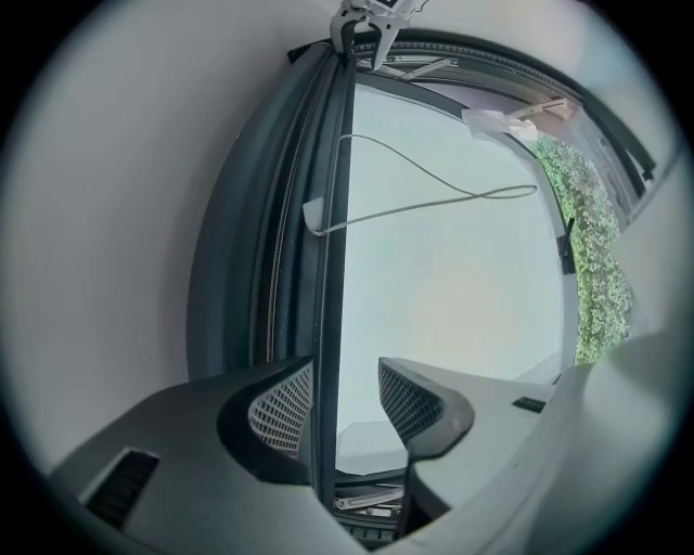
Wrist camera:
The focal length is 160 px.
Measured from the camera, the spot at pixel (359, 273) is 22 cm away.
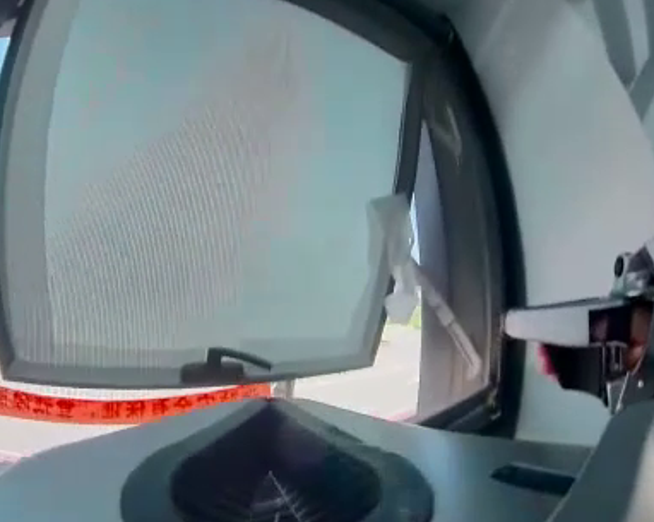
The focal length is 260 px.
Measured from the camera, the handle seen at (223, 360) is 45 cm away.
